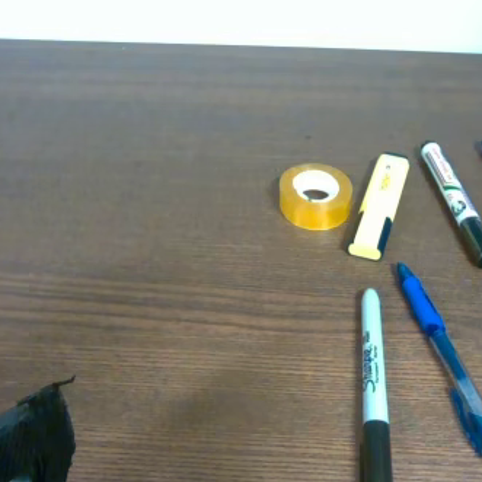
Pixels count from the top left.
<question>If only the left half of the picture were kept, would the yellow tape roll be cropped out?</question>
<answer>yes</answer>
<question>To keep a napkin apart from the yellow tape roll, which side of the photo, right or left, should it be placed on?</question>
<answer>left</answer>
